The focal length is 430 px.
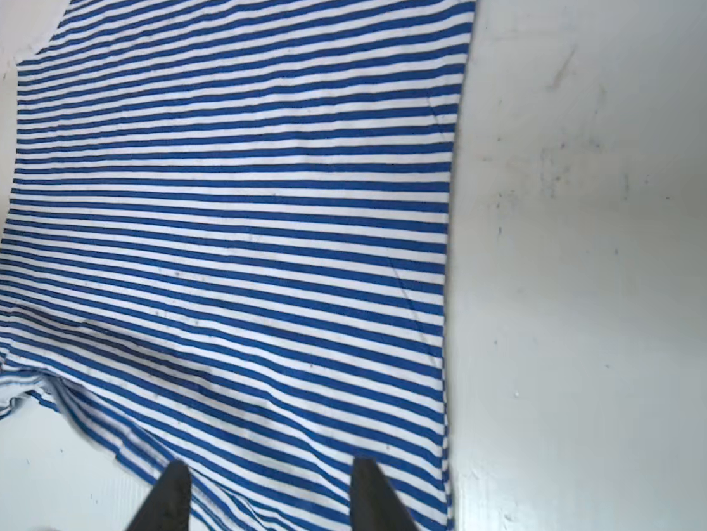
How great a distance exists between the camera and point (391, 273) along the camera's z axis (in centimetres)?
23.2

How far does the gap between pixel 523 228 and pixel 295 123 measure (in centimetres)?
13.6

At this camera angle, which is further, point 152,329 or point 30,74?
point 30,74

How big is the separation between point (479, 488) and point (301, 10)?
0.27 meters

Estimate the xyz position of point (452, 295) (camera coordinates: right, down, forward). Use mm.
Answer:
(45, 13, 223)

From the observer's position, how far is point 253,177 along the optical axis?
0.869 feet

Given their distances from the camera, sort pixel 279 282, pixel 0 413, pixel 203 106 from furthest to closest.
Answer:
pixel 0 413, pixel 203 106, pixel 279 282

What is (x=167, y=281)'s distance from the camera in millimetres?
283

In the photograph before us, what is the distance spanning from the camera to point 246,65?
0.893ft

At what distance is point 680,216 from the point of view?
0.20 m

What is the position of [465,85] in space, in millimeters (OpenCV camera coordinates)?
(54, -86, 226)

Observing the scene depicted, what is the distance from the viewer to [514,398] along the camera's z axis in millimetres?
212

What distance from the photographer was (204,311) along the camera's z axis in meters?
0.27

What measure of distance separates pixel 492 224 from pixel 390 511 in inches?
6.54

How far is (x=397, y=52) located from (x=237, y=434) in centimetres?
22.8

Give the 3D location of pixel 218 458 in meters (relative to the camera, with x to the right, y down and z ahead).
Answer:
(-0.085, 0.112, 0.259)

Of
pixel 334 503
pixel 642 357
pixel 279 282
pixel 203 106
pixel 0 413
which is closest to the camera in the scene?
pixel 334 503

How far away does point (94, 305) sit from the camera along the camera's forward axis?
1.012 ft

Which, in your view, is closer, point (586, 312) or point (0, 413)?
point (586, 312)

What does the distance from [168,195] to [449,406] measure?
0.724 ft

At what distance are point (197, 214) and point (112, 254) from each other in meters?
0.09

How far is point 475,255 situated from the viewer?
22.1cm

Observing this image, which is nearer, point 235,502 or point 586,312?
point 586,312
